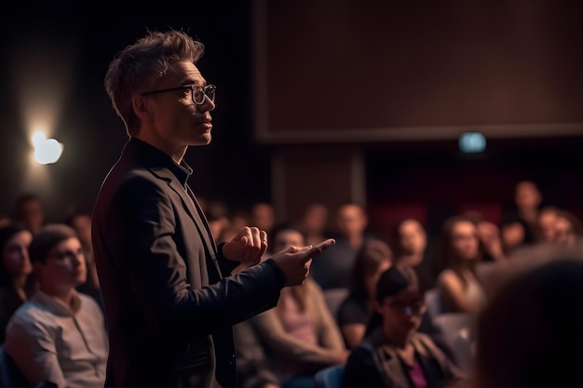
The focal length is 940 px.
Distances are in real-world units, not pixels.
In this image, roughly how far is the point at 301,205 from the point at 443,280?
3781 millimetres

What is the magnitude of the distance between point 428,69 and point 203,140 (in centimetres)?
666

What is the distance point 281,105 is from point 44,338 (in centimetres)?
555

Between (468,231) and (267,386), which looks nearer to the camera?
(267,386)

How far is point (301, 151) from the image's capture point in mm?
8430

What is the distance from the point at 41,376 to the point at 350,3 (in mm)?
5967

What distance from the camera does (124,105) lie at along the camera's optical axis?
1760mm

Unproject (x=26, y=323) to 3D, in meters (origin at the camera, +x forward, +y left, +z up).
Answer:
(2.91, 0.82, -0.40)

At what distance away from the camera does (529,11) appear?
317 inches

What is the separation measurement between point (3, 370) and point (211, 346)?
1.33m

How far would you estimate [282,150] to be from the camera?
332 inches

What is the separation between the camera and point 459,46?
814 centimetres

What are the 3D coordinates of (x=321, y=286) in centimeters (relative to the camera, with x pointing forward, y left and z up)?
(526, -17, -52)

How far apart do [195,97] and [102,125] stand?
6.44m

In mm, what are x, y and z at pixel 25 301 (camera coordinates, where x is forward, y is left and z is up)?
(3244, 917, -373)

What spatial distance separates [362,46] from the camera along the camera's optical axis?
8203 mm

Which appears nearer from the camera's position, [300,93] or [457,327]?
[457,327]

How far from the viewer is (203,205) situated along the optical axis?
5910mm

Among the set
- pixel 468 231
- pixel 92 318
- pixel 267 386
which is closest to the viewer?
pixel 92 318

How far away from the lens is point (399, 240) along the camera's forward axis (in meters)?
5.14

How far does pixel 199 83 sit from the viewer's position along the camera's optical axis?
1.74 metres

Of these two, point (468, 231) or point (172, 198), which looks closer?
point (172, 198)

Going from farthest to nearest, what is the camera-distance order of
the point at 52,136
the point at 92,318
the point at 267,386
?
the point at 52,136 > the point at 267,386 > the point at 92,318
